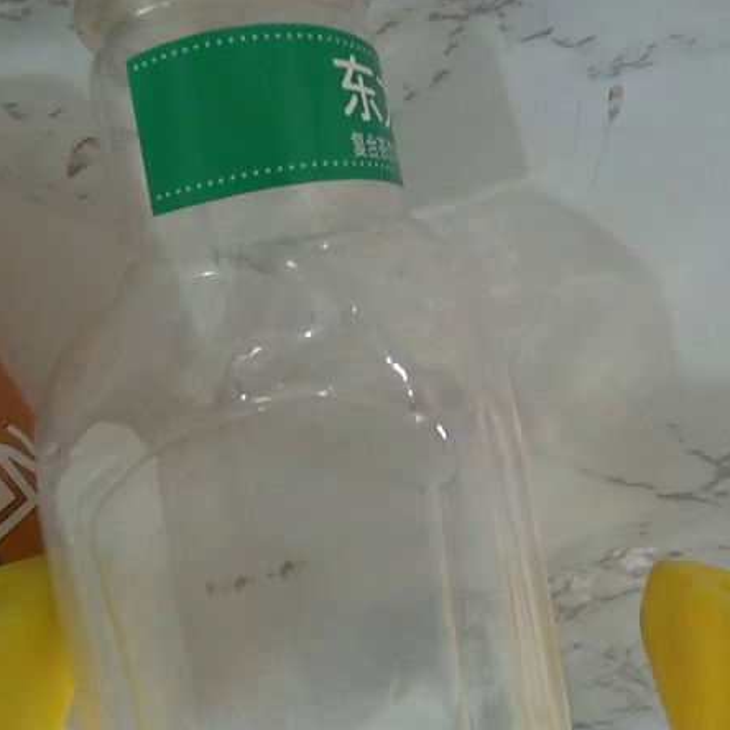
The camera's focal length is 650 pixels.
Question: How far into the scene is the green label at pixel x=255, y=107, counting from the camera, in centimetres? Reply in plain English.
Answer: The green label at pixel x=255, y=107 is at a depth of 7.4cm.

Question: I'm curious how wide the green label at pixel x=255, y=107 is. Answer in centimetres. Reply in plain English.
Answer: For the green label at pixel x=255, y=107, the width is 1.9cm.

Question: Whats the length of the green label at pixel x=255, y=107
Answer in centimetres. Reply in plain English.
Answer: The length of the green label at pixel x=255, y=107 is about 3.1cm.

